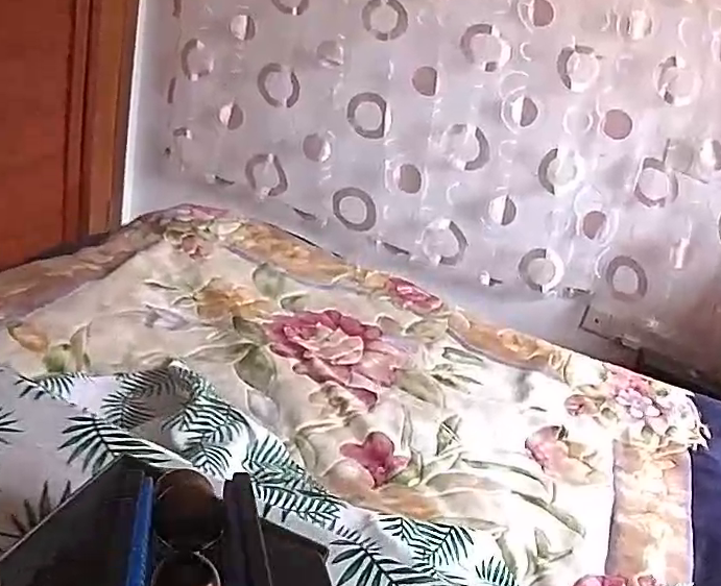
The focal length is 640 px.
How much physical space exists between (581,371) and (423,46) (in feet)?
3.752

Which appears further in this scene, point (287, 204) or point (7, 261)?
point (287, 204)

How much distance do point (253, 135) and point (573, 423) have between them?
1.527 m

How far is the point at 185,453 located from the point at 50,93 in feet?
2.807

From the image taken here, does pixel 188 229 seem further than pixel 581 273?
No

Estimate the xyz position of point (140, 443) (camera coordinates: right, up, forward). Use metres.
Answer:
(-0.153, -0.107, 0.427)

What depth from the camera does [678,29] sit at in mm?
1676

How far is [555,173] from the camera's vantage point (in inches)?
77.15

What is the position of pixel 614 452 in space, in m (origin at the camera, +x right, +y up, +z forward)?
(0.477, -0.273, 1.089)

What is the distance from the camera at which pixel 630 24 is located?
5.648ft

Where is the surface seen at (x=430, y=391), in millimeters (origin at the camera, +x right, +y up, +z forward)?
(128, -172, 1138)

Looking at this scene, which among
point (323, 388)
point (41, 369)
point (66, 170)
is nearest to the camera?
point (41, 369)

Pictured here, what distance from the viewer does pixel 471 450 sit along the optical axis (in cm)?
100.1

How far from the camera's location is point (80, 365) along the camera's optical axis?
899 millimetres

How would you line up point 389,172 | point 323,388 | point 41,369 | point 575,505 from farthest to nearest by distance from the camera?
point 389,172 > point 323,388 > point 575,505 > point 41,369

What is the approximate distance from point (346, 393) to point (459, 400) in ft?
0.713

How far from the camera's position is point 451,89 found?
1963 mm

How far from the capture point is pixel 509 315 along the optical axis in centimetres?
215.5

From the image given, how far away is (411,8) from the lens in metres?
1.904

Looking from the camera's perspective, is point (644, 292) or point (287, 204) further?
point (287, 204)

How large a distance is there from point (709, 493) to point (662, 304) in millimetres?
1042

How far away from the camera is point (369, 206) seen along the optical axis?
7.129 feet

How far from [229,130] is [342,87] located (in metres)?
0.456
